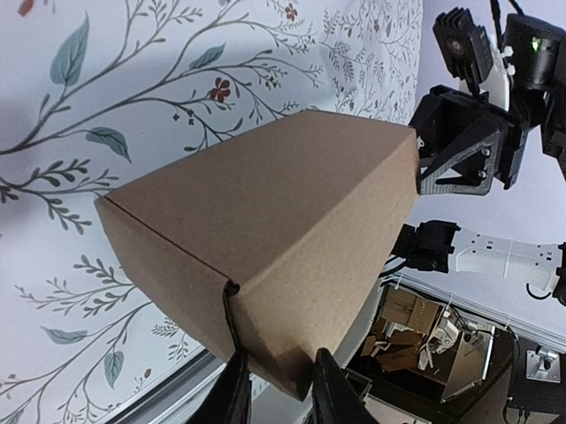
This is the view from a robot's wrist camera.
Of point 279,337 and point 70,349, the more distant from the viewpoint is point 70,349.
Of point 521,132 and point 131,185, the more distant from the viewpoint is point 521,132.
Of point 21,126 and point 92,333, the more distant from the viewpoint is point 92,333.
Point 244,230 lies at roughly 9.5 cm from the camera.
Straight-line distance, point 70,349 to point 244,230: 12.9 cm.
